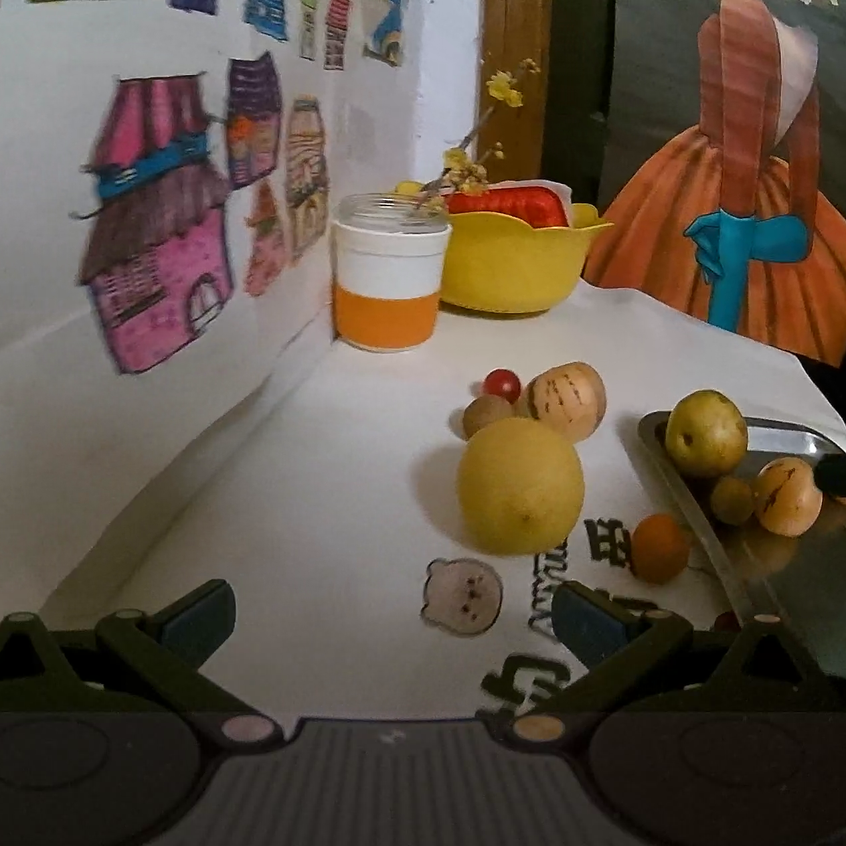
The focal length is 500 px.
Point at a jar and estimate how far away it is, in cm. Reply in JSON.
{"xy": [389, 282], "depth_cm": 32.3}
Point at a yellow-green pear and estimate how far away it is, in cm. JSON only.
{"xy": [707, 432], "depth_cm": 22.7}
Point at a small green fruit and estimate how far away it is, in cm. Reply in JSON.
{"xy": [732, 499], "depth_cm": 21.8}
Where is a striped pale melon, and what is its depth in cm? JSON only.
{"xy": [567, 400], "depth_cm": 25.2}
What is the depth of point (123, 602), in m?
0.177
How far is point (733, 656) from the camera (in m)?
0.069
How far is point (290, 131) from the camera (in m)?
0.222
